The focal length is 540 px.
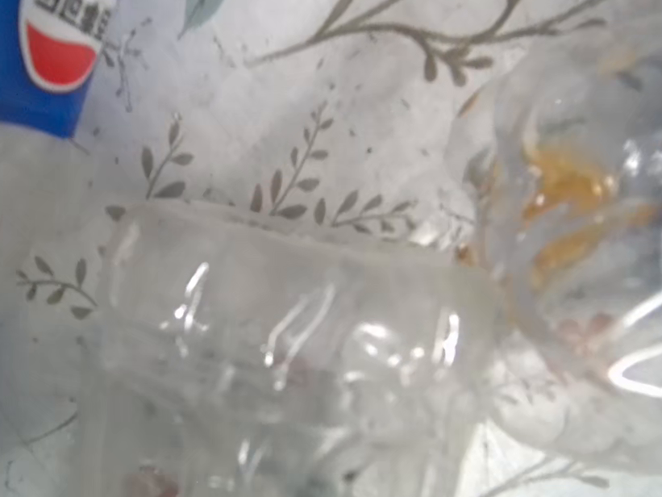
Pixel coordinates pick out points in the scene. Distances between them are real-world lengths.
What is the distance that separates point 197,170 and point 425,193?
0.049 metres

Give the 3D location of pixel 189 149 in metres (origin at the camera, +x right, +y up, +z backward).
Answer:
(-0.032, 0.020, -0.117)

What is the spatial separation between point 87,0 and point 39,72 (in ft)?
0.044

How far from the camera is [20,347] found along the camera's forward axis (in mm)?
118

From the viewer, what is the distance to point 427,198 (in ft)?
0.400

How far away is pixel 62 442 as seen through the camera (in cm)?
12.1

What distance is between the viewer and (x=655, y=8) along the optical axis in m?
0.121

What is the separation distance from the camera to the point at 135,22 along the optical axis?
113 mm

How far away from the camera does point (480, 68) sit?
0.393 ft

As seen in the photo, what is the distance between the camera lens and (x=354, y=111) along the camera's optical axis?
11.9cm

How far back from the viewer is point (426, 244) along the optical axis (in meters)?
0.123

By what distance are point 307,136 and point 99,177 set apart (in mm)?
47

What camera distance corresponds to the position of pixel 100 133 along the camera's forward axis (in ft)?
0.376

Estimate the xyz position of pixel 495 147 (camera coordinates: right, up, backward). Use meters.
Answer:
(0.032, 0.019, -0.122)

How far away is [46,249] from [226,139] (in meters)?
0.048

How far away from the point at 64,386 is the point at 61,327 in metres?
0.014

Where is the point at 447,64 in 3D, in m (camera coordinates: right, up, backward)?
(0.022, 0.034, -0.119)
